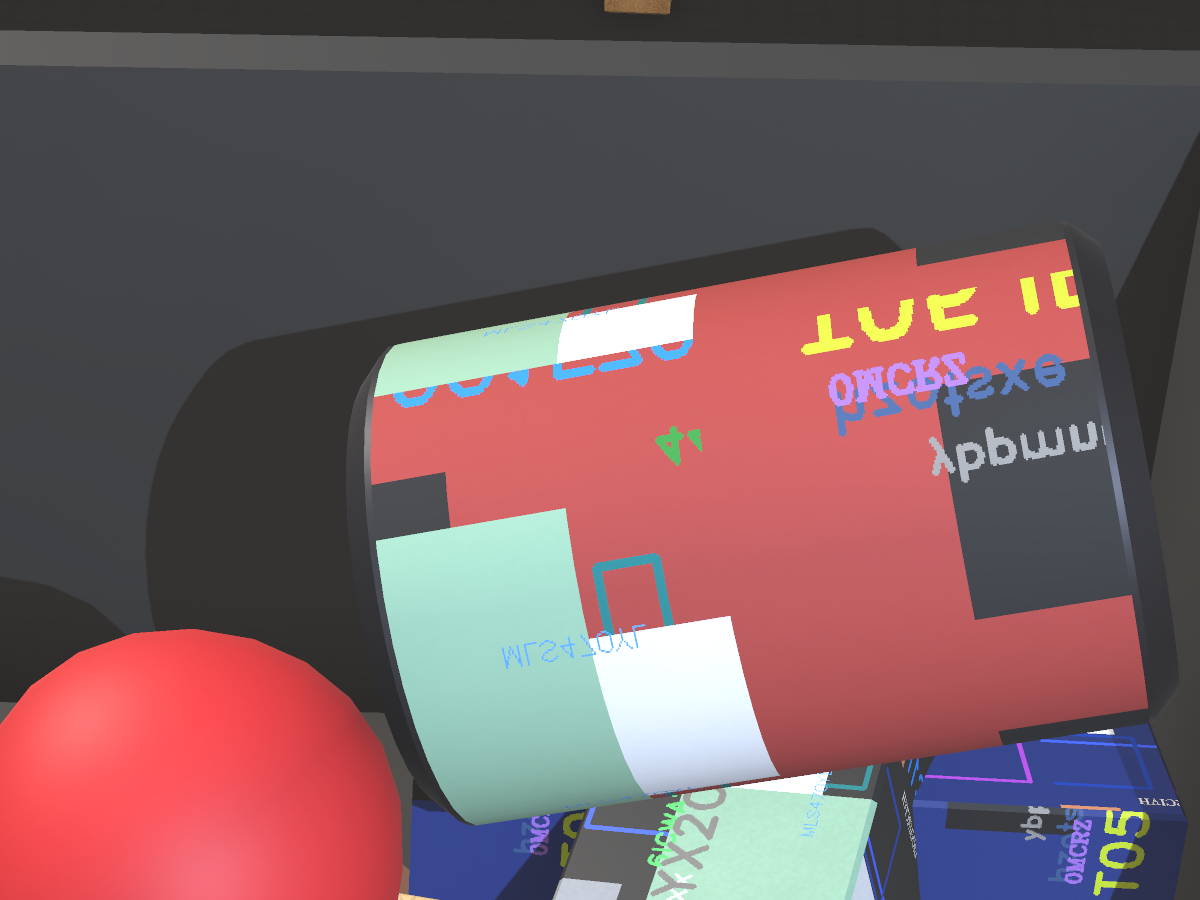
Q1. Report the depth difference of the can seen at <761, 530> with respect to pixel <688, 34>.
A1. That's about -220.3 centimetres.

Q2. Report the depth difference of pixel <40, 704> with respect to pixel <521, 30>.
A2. That's about -222.1 centimetres.

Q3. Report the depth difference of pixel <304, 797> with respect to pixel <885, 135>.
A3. That's about -13.1 centimetres.

